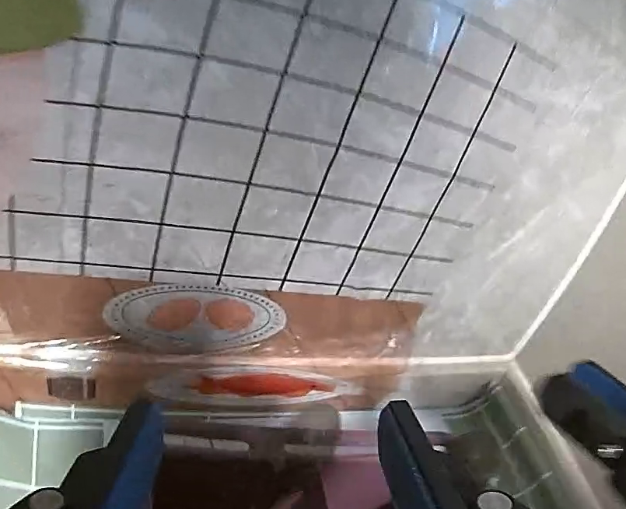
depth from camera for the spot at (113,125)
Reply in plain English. The distance from the camera to the spot at (113,125) is 202 millimeters.
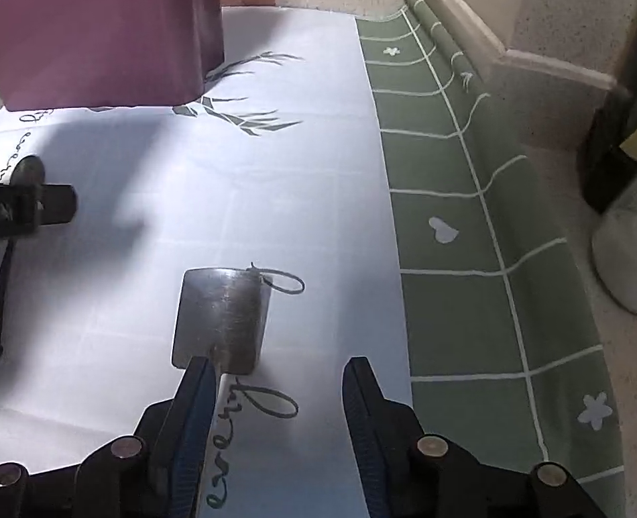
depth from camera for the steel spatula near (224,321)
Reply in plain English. The distance from the camera to the steel spatula near (224,321) is 151 millimeters.
